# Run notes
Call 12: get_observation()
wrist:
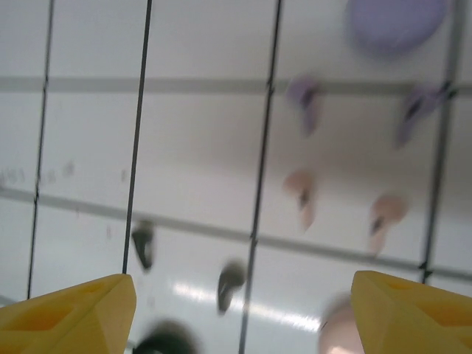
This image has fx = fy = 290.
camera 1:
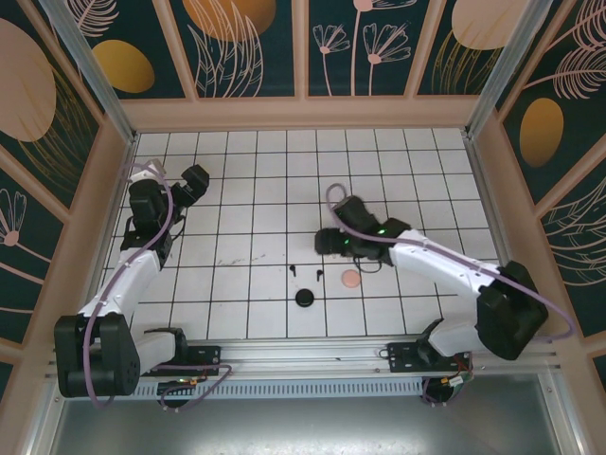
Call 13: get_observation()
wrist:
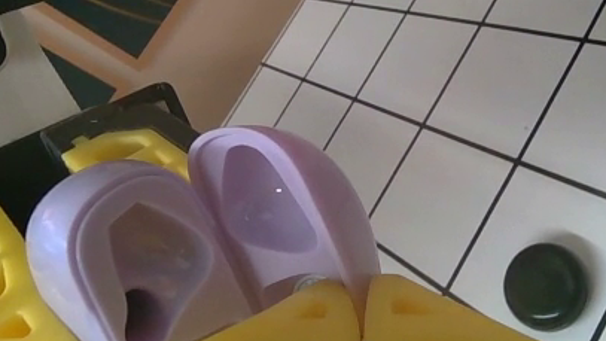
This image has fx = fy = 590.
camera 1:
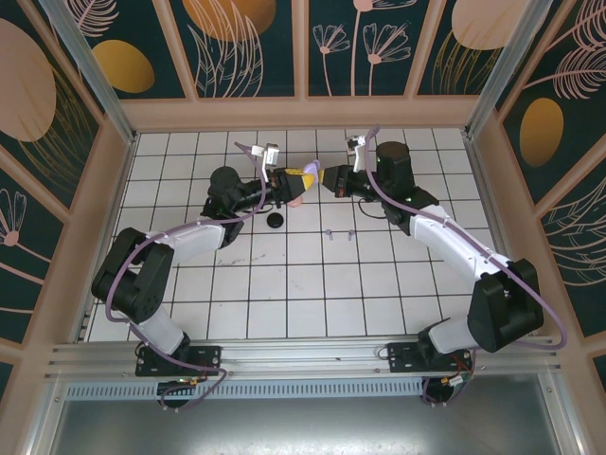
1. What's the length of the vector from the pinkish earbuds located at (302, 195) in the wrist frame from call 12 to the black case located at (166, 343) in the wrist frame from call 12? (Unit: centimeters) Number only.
14.6
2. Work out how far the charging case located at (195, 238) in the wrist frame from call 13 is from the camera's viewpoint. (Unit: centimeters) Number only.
8.8
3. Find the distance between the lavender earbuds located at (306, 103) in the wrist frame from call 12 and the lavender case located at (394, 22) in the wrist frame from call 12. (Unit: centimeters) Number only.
6.0
